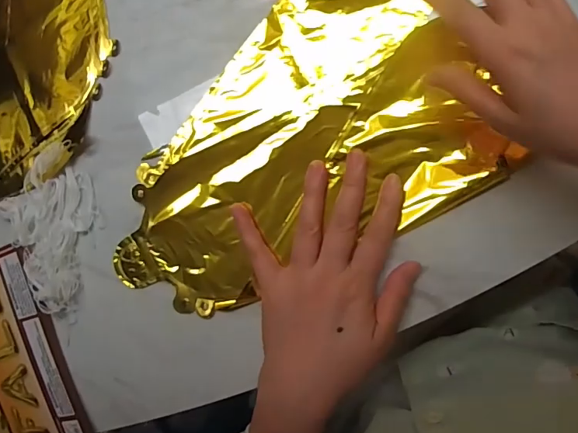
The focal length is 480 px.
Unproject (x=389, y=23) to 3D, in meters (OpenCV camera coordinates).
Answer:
(0.076, -0.153, 0.350)

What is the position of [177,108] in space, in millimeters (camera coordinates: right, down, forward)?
(-94, -84, 381)

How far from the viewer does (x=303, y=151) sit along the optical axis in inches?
14.19

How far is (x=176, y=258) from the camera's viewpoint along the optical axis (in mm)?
375

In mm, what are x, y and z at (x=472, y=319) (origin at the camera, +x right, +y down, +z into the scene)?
(197, 121, 497)

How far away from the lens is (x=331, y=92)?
0.356 m

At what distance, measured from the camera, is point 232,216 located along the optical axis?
0.367m

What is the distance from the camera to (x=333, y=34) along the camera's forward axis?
1.170ft

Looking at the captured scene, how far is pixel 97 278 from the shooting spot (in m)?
0.388

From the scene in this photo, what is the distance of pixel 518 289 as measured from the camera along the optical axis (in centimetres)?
50.0

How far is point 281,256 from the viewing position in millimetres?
364

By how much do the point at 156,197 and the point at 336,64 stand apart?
0.585ft

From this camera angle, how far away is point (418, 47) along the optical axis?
0.346 meters
